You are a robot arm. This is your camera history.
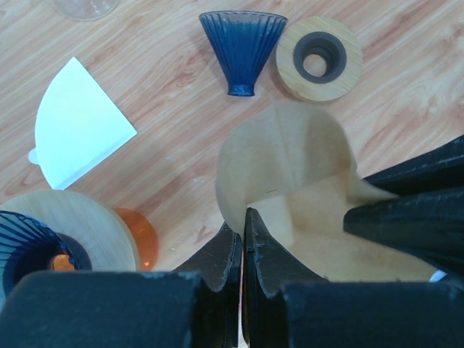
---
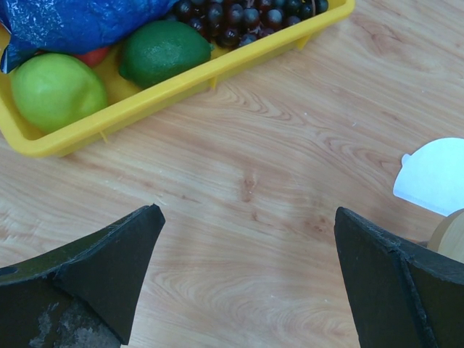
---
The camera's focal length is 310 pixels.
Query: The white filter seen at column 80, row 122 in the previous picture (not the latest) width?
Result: Around 11.3 centimetres across.
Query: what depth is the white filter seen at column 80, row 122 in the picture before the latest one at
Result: 36.0 centimetres from the camera.
